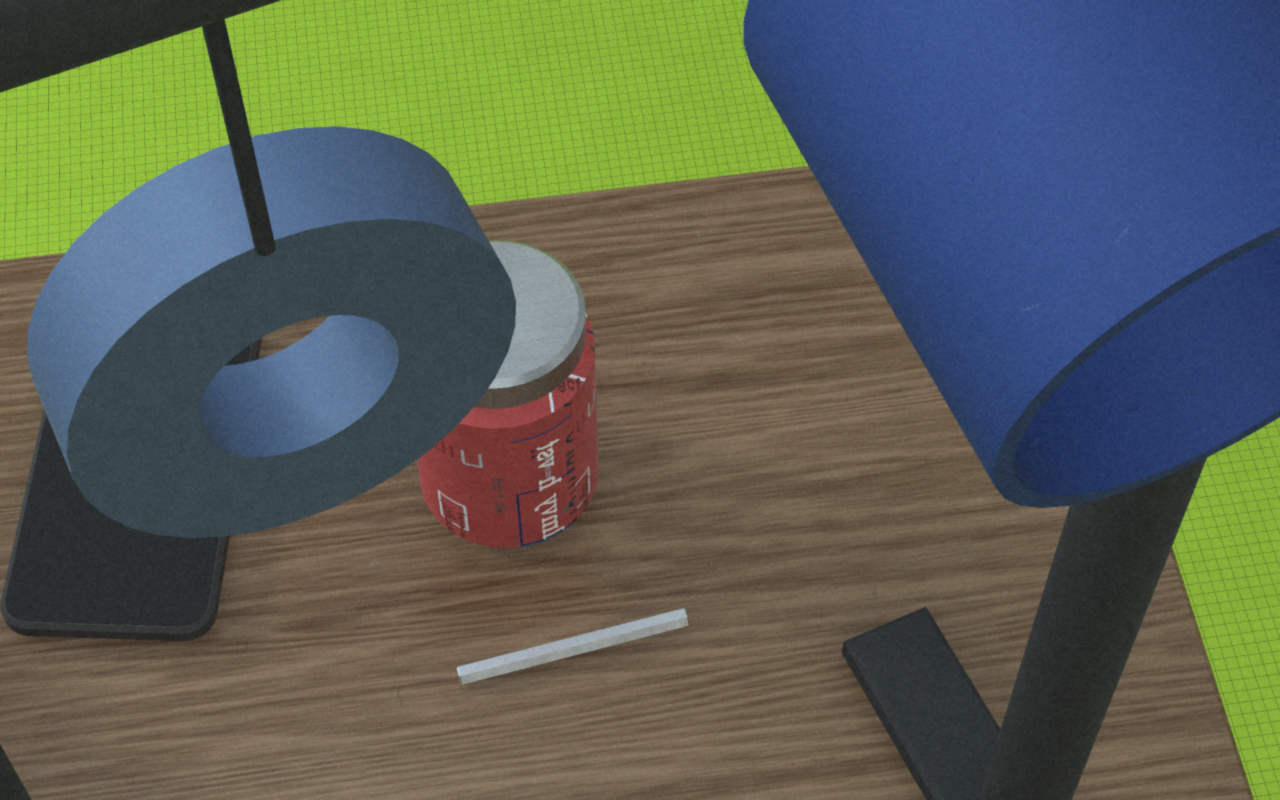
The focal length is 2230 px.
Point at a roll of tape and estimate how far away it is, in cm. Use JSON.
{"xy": [216, 296], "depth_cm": 31.0}
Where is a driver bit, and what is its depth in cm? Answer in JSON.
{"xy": [572, 646], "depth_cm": 71.5}
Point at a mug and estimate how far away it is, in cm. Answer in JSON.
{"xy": [1056, 214], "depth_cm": 27.4}
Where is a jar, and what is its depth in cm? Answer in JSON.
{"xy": [525, 420], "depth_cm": 67.5}
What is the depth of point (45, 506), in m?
0.741
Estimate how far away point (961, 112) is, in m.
0.284
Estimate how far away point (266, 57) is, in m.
1.837
